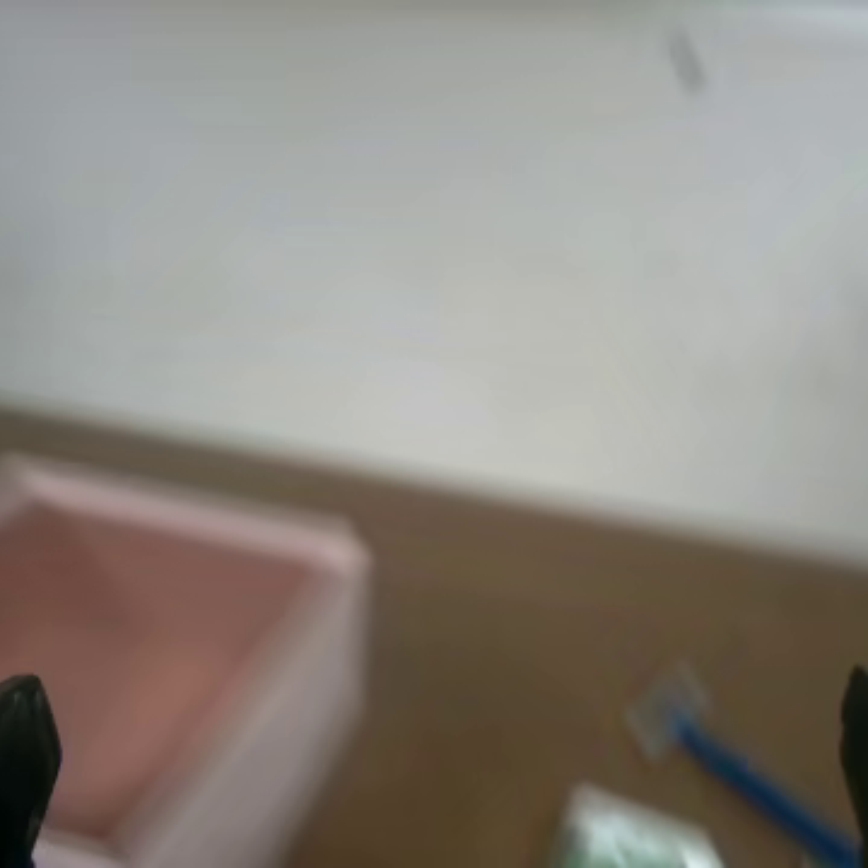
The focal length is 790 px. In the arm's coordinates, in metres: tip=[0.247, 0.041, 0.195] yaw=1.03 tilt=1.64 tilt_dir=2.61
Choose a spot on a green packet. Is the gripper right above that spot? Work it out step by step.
Green packet: pixel (618, 833)
Where the gripper would land: below the picture
Gap right in the picture ~ 0.089 m
Gap up in the picture ~ 0.157 m
Picture right, in the arm's axes = (cos(yaw), sin(yaw)) = (cos(1.03), sin(1.03)) = (0.515, 0.857)
Picture up, in the arm's axes = (-sin(yaw), cos(yaw)) = (-0.857, 0.515)
Move = gap right * picture right + gap up * picture up = 0.089 * (0.515, 0.857) + 0.157 * (-0.857, 0.515) = (-0.089, 0.157) m
New position = tip + move = (0.247, 0.041) + (-0.089, 0.157) = (0.158, 0.198) m
Length of the move = sqrt((-0.089)**2 + 0.157**2) = 0.180 m
Lined up (within 0.02 m)? 0.180 >= 0.02, so no
